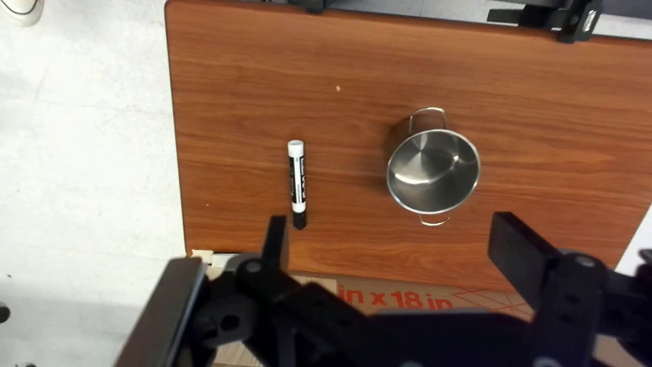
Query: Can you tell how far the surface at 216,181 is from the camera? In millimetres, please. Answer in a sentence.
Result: Measured from the camera, the surface at 216,181 is 469 millimetres away.
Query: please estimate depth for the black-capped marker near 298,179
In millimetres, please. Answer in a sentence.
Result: From where the picture was taken, the black-capped marker near 298,179 is about 440 millimetres away.
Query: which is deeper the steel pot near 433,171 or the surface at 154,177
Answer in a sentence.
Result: Of the steel pot near 433,171 and the surface at 154,177, the more distant from the viewpoint is the surface at 154,177.
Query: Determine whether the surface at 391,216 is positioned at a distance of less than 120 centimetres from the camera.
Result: yes
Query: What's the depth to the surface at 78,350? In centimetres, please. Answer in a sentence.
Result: The estimated depth of the surface at 78,350 from the camera is 173.8 centimetres.
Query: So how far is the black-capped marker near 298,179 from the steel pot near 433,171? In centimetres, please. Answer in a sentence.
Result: The Euclidean distance from the black-capped marker near 298,179 to the steel pot near 433,171 measures 15.9 centimetres.
